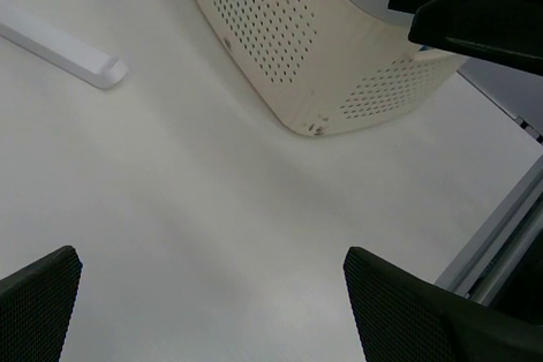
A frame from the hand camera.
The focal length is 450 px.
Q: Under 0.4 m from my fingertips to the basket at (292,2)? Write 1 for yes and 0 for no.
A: 1
